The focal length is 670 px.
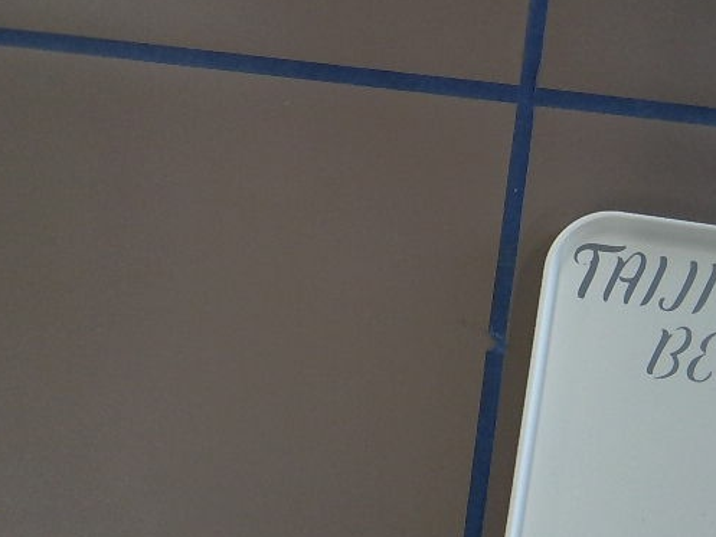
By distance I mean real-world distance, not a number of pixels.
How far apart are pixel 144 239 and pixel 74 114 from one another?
81 mm

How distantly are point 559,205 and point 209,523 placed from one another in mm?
263

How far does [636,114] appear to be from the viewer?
361 mm

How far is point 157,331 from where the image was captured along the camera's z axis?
379 millimetres

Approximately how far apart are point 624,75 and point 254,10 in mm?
206

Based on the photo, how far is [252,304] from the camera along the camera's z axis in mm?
375

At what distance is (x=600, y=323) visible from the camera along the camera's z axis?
36.2 cm

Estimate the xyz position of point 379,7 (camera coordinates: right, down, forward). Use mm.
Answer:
(12, -143, 368)

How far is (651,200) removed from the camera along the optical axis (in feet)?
1.184

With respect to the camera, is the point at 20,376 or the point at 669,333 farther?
the point at 20,376

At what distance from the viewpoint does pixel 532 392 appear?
1.177 ft

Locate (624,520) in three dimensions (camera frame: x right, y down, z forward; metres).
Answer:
(0.146, 0.138, 0.362)

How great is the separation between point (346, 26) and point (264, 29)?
45 millimetres

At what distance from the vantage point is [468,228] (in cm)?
36.7

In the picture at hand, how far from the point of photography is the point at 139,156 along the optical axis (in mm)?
378

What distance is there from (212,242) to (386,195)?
0.101 meters

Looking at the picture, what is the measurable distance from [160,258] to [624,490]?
0.286 m

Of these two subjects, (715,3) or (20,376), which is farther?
(20,376)

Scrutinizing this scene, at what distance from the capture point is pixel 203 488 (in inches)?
14.89

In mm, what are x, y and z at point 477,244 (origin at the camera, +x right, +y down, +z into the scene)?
(66, -13, 367)
